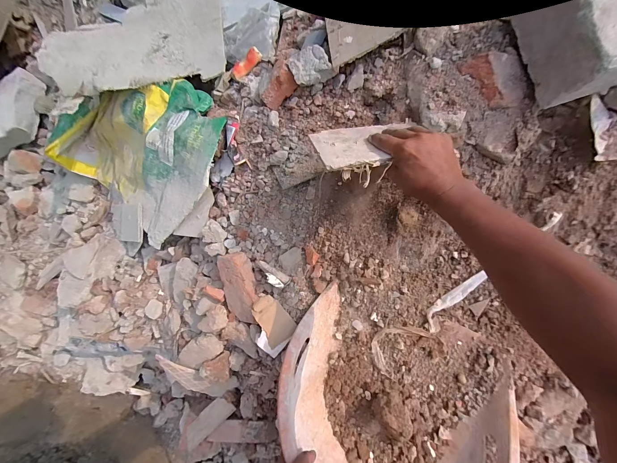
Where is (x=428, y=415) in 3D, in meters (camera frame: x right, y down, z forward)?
(0.247, 0.378, 0.560)

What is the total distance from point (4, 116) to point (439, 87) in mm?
1267

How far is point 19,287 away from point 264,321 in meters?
0.983

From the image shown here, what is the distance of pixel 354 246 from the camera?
0.612m

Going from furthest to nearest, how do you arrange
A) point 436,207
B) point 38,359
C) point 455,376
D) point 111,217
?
point 38,359
point 111,217
point 455,376
point 436,207

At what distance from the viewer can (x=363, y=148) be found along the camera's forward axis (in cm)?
40.7

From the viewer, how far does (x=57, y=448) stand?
0.992 meters

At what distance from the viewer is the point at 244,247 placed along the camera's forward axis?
60.6 centimetres

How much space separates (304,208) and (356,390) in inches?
16.25

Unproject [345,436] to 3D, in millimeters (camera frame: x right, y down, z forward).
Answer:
(78, 432, 575)

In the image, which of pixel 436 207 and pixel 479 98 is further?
pixel 479 98

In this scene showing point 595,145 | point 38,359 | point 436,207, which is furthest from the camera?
point 38,359

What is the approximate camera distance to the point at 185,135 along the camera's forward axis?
58.8 cm

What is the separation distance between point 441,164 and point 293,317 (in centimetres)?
41.9

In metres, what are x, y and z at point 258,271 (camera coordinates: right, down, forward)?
(-0.112, 0.089, 0.613)

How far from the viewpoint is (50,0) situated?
865 millimetres

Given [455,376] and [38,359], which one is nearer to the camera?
[455,376]

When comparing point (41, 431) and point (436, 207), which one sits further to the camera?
point (41, 431)

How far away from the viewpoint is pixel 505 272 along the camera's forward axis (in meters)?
0.286

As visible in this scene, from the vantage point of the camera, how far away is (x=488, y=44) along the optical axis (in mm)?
458

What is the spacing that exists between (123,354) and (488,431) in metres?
1.027

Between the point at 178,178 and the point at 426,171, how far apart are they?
20.69 inches

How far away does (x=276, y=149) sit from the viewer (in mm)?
548
